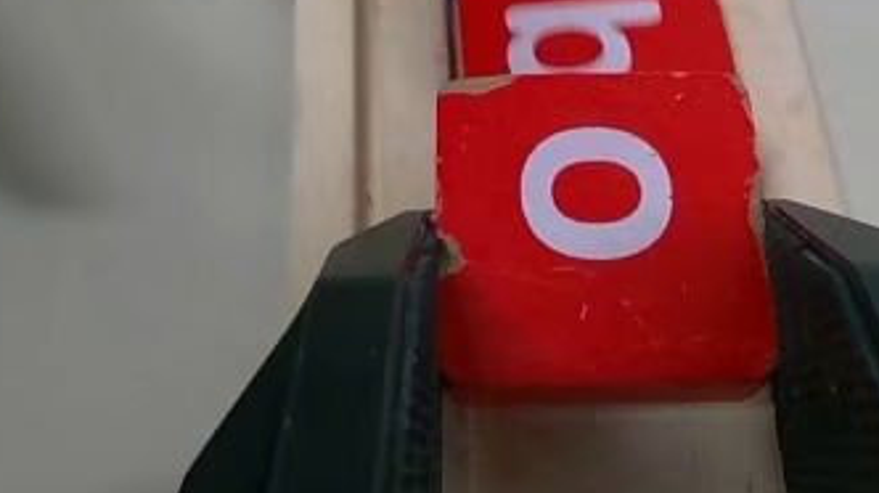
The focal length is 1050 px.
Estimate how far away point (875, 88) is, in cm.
13.0
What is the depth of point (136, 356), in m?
0.12
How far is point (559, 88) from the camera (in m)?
0.10
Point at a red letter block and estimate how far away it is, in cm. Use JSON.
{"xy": [597, 192], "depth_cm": 9.7}
